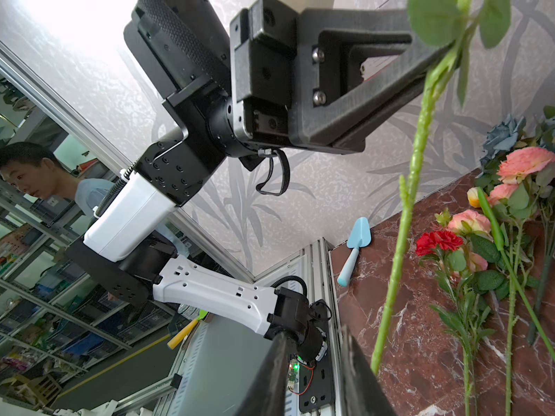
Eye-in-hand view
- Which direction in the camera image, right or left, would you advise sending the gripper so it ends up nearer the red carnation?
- Right.
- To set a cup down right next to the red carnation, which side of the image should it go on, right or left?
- Right.
